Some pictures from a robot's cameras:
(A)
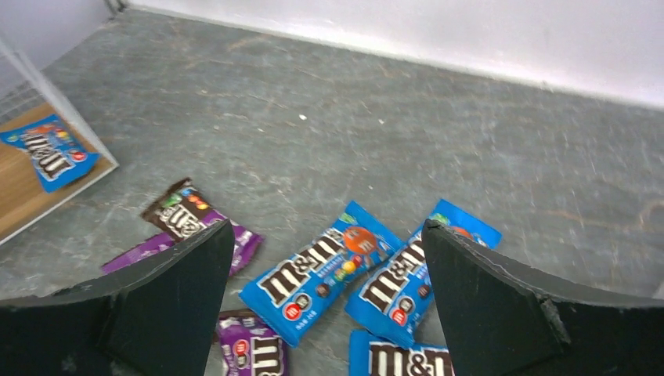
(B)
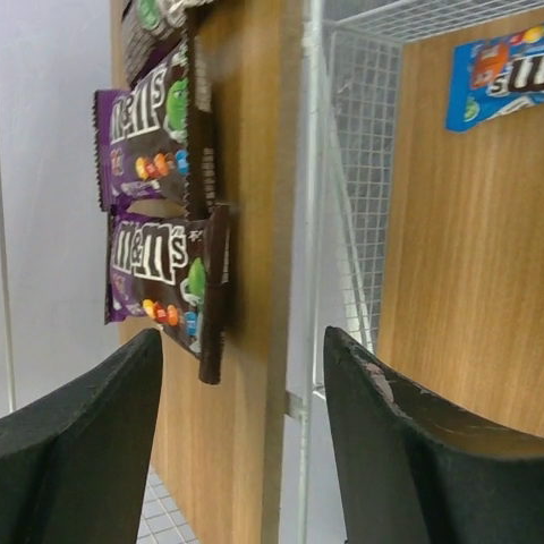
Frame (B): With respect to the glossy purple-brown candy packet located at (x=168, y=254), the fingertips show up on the right side of the frame.
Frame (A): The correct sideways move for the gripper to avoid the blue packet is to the right.
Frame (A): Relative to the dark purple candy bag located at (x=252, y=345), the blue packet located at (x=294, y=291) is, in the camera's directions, 3.0 cm to the right, 3.6 cm up and 1.4 cm forward.
